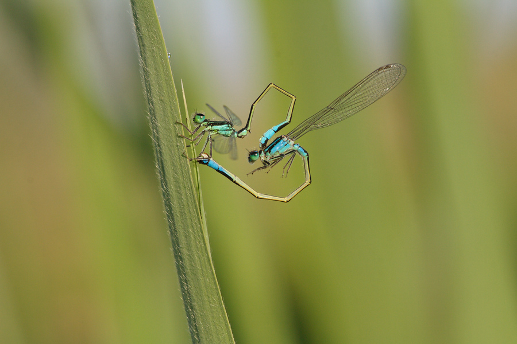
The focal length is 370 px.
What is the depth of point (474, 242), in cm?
4.8
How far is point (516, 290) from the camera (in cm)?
4.7
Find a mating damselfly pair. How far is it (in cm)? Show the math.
Pixel: (286, 141)
Edge pixels: (198, 161), (405, 74)
Size in the image = √((405 - 198)² + (161 - 74)²) = 225 px
Physical size ≈ 3.3 cm
Distance = focal length · physical size / size in the image = 370 · 3.3 / 225 = 5.4 cm
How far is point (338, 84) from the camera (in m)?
0.05
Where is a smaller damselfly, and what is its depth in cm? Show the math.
Pixel: (224, 128)
Edge pixels: (194, 143), (292, 95)
Size in the image = √((292 - 194)² + (143 - 95)²) = 109 px
Physical size ≈ 1.5 cm
Distance = focal length · physical size / size in the image = 370 · 1.5 / 109 = 5.1 cm
